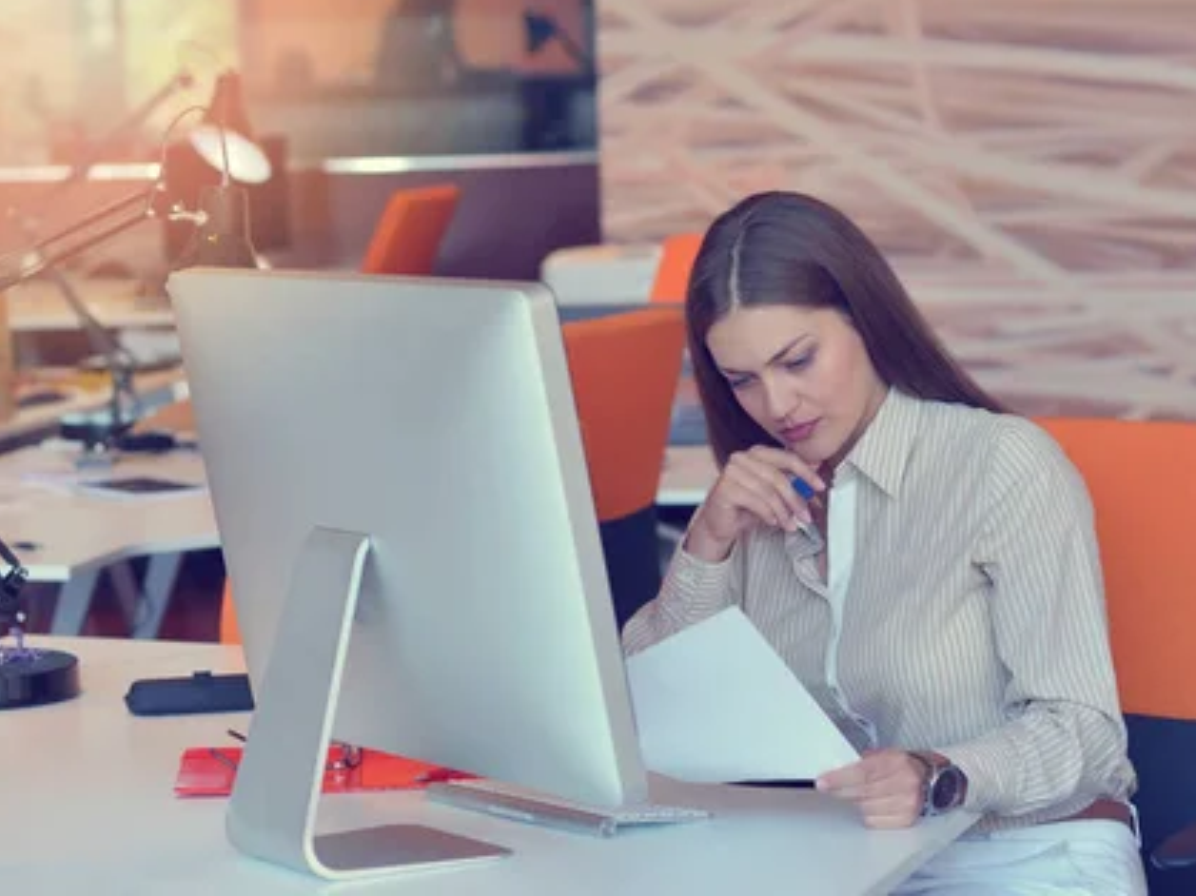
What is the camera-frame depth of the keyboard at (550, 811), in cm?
214.0
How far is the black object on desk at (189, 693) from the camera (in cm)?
256.4
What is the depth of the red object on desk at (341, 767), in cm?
227.7
